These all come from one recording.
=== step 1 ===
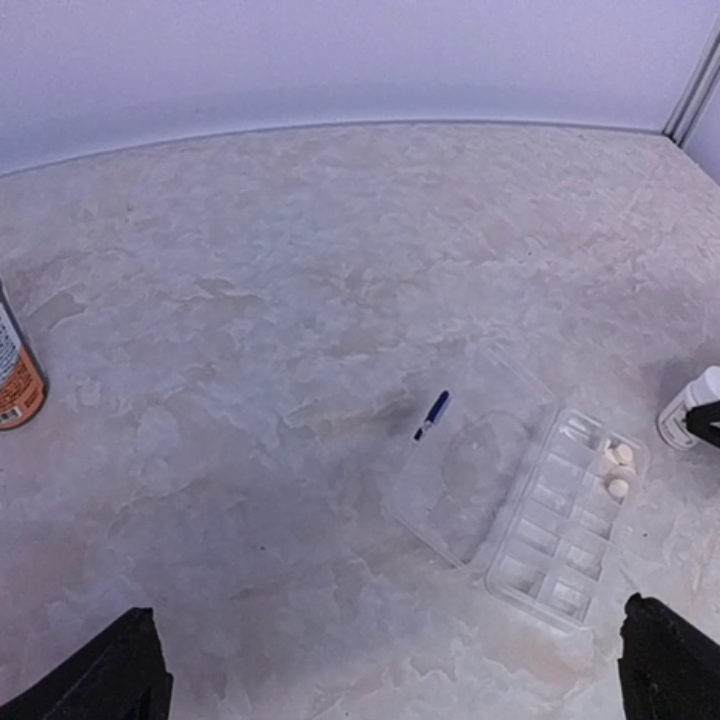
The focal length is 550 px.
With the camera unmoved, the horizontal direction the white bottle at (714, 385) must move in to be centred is left.
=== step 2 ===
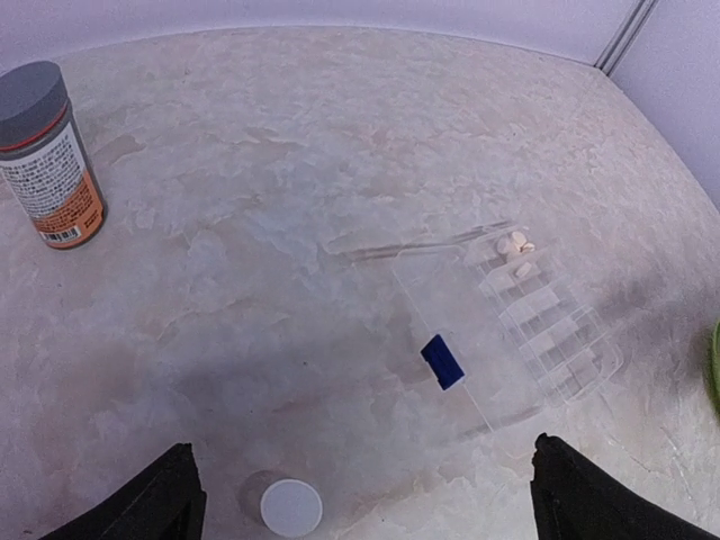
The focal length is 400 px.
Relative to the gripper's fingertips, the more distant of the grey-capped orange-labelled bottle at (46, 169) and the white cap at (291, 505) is the grey-capped orange-labelled bottle.
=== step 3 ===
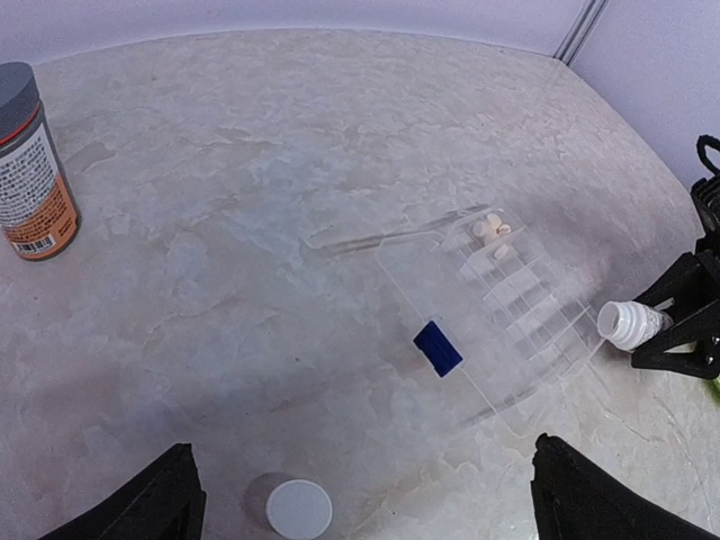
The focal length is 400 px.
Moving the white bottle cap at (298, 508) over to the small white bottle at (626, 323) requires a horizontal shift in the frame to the right.
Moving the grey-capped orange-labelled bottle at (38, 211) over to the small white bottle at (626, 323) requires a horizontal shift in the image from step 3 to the right.
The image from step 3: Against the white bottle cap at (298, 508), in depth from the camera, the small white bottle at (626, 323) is farther.
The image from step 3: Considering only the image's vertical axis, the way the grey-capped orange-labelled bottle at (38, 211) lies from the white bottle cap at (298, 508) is up.
